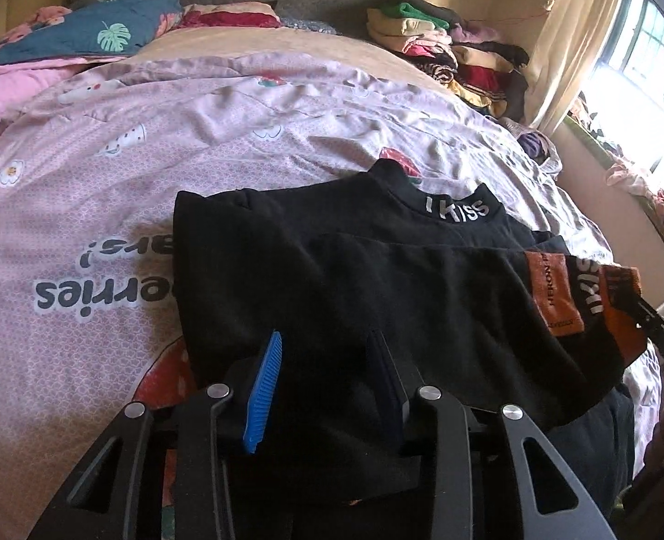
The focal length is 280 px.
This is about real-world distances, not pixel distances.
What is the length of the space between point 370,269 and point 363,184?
0.082 metres

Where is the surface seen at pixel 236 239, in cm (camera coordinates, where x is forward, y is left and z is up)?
(14.0, 4.9, 1.6)

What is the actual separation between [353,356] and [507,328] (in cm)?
10.3

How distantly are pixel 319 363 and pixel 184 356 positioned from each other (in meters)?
0.065

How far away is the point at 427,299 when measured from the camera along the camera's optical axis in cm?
15.8

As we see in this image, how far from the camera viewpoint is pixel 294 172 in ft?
0.701

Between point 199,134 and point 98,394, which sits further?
point 199,134

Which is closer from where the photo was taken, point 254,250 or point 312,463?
point 312,463

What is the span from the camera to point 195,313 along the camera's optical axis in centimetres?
11.6

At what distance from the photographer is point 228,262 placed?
0.133 meters

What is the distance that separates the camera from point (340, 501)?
88 mm

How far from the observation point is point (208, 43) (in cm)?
57.4

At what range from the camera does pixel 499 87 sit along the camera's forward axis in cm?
125.7

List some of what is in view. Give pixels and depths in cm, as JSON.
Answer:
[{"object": "lilac strawberry-print quilt", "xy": [91, 235], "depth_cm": 13.0}]

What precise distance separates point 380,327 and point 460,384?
5.6 centimetres

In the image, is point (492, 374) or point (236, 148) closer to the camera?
point (492, 374)

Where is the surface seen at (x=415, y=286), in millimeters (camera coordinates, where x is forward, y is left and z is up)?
(162, -49, -10)

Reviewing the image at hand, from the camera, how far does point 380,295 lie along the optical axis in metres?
0.150
